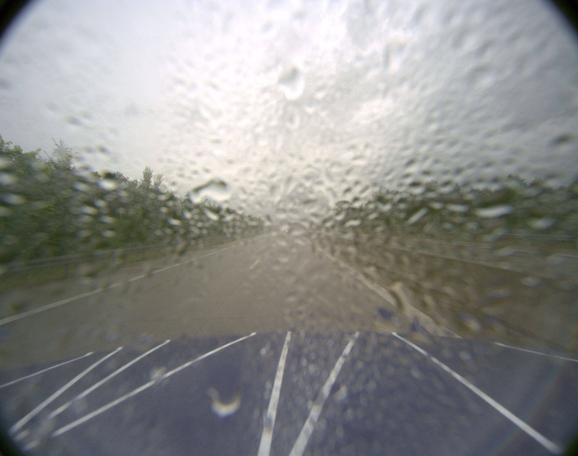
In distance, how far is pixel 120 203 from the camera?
7059 cm

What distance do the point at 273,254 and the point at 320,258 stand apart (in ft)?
11.3

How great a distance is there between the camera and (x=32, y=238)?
933 centimetres

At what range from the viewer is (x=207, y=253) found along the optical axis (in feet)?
48.3

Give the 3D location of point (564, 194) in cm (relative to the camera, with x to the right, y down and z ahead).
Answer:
(1919, -254, 1420)

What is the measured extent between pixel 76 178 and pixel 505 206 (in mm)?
31223

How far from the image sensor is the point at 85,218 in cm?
1138

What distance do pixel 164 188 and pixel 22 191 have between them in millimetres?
10091

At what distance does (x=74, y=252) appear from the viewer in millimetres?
11179

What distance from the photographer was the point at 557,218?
1446cm

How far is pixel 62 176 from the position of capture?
415 inches

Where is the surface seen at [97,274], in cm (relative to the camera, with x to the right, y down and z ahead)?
(-788, 183, 832)

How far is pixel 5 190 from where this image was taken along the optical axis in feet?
27.4

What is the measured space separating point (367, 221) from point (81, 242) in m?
48.7

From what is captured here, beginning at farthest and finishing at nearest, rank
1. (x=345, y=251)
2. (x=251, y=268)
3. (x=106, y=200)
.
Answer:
(x=106, y=200)
(x=345, y=251)
(x=251, y=268)

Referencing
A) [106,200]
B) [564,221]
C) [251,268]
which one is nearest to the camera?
[251,268]

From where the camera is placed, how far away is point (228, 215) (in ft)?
131

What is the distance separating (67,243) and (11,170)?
363 centimetres

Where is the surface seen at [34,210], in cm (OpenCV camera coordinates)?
(-1024, -78, 812)

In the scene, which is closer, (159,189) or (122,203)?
(159,189)

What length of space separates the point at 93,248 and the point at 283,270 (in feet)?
121

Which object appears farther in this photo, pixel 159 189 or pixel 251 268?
pixel 159 189

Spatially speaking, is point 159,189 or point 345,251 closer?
point 345,251
